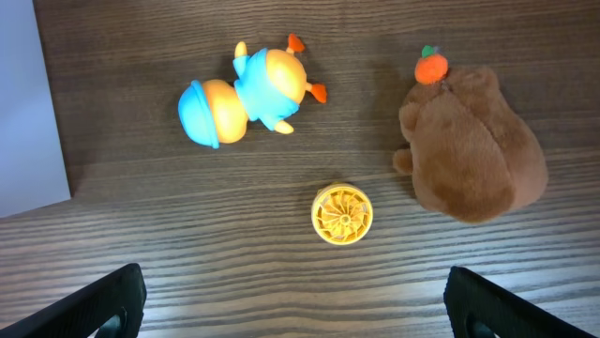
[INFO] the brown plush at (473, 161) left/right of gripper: right
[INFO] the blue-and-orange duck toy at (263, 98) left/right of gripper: left
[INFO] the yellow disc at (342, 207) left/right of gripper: right
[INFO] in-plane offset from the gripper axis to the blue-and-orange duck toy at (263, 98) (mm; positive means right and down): -26, -24
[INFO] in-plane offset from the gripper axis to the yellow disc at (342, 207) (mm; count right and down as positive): 36, 63
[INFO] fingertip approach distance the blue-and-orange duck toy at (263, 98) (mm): 154
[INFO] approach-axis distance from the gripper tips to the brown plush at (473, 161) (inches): 4.0
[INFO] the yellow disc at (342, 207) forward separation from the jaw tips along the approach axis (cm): 14.3
